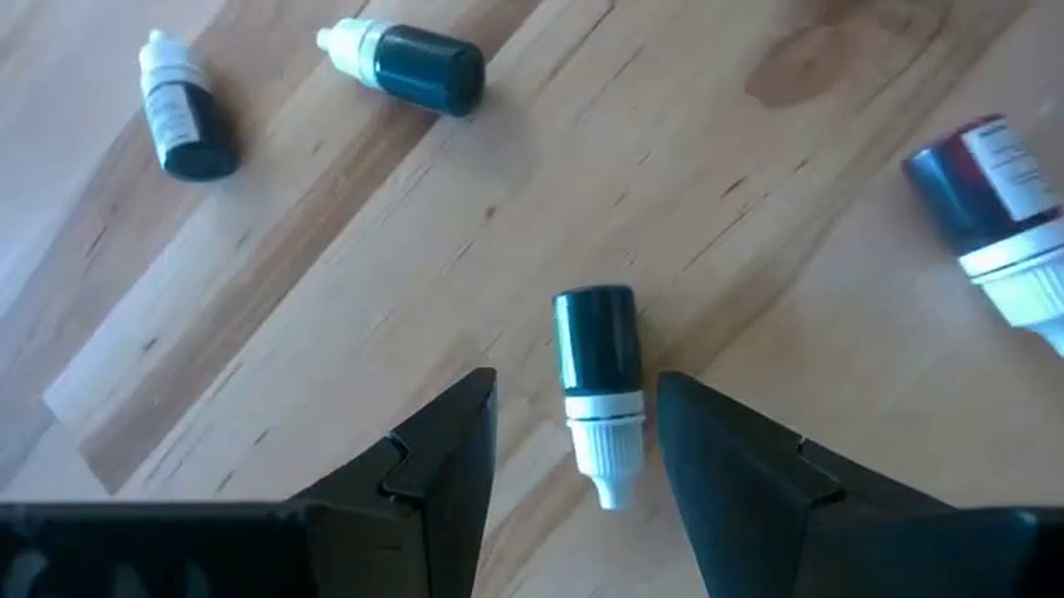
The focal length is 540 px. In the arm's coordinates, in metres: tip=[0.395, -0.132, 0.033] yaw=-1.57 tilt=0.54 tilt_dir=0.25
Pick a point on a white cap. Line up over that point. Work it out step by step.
White cap: pixel (609, 444)
Spot straight below the gripper: (587, 397)
Error right in the picture ~ 0.004 m
Error up in the picture ~ -0.010 m
Picture right, in the arm's axes = (cos(yaw), sin(yaw)) = (cos(-1.57), sin(-1.57)) = (0.001, -1.000)
Picture up, in the arm's axes = (-sin(yaw), cos(yaw)) = (1.000, 0.001)
Move = error right * picture right + error up * picture up = 0.004 * (0.001, -1.000) + (-0.010) * (1.000, 0.001) = (-0.010, -0.004) m
New position = tip + move = (0.395, -0.132) + (-0.010, -0.004) = (0.385, -0.136) m
Length of the move = sqrt((-0.010)**2 + (-0.004)**2) = 0.011 m
Lined up to begin with (within 0.02 m)? 0.011 < 0.02, so yes
